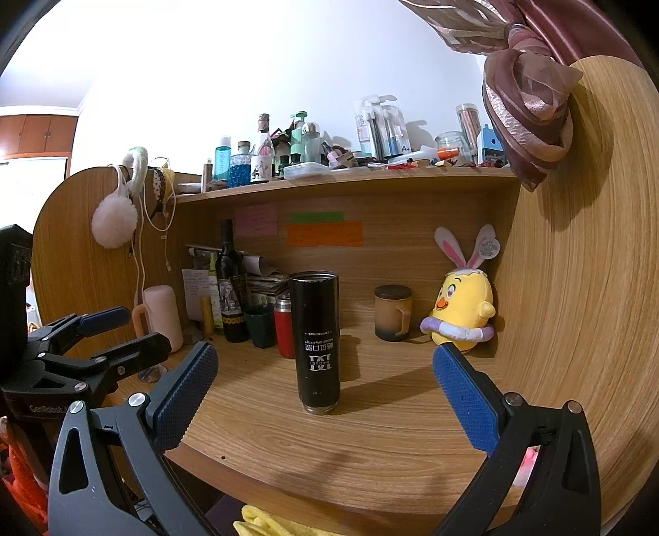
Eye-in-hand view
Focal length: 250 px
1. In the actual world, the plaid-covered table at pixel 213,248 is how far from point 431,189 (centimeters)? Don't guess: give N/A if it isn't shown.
N/A
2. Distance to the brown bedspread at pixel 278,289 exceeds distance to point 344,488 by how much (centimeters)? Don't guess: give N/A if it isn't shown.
N/A
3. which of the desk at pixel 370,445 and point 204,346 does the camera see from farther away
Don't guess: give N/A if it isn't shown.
The desk at pixel 370,445.
